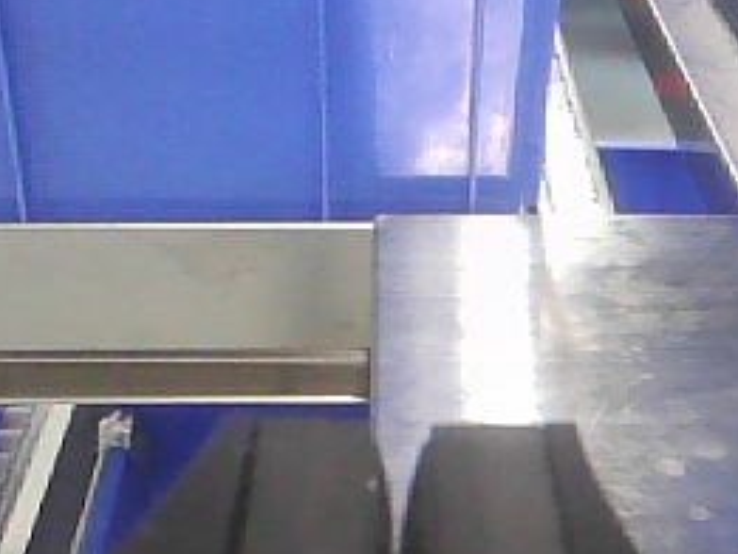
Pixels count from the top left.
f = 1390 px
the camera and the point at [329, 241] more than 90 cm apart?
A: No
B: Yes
A
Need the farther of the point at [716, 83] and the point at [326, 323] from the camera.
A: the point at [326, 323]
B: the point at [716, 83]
B
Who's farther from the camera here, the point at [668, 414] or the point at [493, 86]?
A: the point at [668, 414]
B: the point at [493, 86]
B
